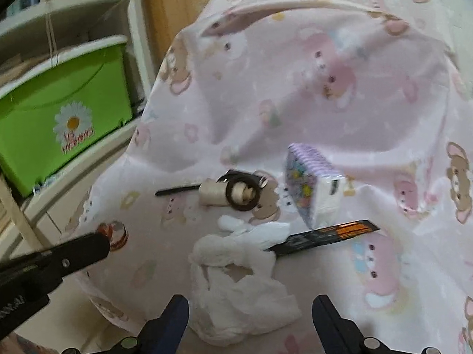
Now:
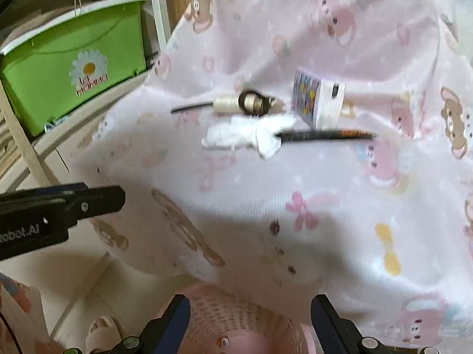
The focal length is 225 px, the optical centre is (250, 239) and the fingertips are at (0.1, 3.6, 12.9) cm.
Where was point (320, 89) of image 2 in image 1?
[317, 187]
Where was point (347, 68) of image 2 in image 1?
[346, 138]
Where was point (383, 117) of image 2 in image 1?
[384, 189]
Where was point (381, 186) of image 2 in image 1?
[379, 306]
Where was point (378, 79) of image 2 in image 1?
[381, 148]
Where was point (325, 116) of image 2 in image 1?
[322, 213]
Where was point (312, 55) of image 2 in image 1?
[306, 124]
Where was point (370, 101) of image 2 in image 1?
[371, 174]
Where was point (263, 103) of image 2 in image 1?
[253, 191]
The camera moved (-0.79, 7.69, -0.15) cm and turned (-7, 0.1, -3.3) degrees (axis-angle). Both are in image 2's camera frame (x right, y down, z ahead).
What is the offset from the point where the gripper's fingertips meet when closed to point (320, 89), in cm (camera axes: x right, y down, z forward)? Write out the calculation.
Match in image 1: (317, 187)
Lens distortion: too large to triangulate
Depth by eye ≈ 15.9 cm
Right of the camera ≈ 6.1 cm
Down from the camera ≈ -13.3 cm
Offset = (right, down, depth) − fingertips = (6.1, -13.3, 15.9) − (0.1, 3.6, 12.9) = (6.0, -16.9, 3.0) cm
Is that point where the fingertips would close? no
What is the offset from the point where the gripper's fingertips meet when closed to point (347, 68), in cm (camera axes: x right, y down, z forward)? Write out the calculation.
Match in image 1: (346, 138)
Lens distortion: too large to triangulate
Depth by eye ≈ 18.5 cm
Right of the camera ≈ 11.1 cm
Down from the camera ≈ -19.7 cm
Offset = (right, down, depth) − fingertips = (11.1, -19.7, 18.5) − (0.1, 3.6, 12.9) = (11.0, -23.3, 5.6) cm
Is that point where the fingertips would close? no
